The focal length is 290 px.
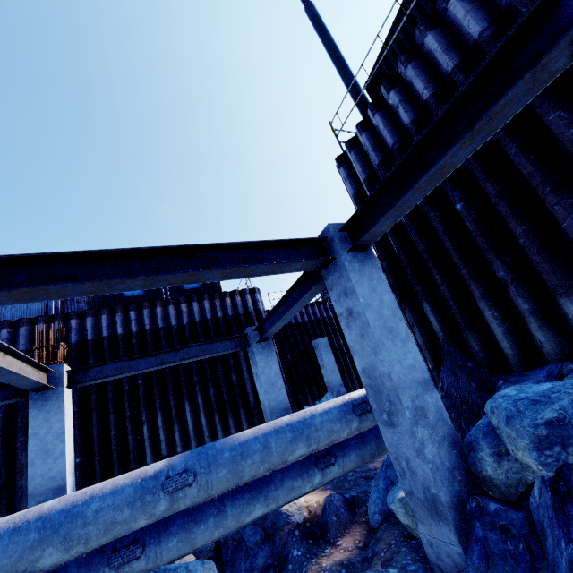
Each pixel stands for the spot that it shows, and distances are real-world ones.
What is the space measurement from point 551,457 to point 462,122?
3.00 metres

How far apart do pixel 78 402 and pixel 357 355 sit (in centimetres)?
1065

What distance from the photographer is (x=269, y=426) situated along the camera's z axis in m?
4.77

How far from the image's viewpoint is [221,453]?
4270 millimetres

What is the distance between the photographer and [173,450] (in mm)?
10453

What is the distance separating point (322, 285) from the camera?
5145 millimetres

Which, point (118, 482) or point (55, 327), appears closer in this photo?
point (118, 482)

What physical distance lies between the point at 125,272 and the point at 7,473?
10.5m

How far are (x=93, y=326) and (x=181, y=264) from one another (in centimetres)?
1016

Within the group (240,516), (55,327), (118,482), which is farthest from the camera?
(55,327)

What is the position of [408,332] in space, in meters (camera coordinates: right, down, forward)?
(1.66, 0.63, 3.89)

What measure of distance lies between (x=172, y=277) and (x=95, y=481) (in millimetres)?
10072

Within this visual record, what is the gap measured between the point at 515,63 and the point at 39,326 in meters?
14.0

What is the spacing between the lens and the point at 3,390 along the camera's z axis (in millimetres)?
6145

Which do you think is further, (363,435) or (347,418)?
(363,435)

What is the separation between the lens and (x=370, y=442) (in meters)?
5.71

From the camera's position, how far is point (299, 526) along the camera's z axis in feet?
18.3

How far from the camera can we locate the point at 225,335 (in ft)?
42.1

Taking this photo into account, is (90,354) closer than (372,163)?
No

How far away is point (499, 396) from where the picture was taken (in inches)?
118

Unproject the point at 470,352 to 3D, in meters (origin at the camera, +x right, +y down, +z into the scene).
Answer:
(3.33, 1.19, 5.18)

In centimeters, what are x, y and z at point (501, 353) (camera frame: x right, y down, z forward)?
(354, 110, 471)

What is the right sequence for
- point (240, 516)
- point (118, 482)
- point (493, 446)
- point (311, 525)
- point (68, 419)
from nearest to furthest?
point (493, 446) → point (118, 482) → point (240, 516) → point (311, 525) → point (68, 419)
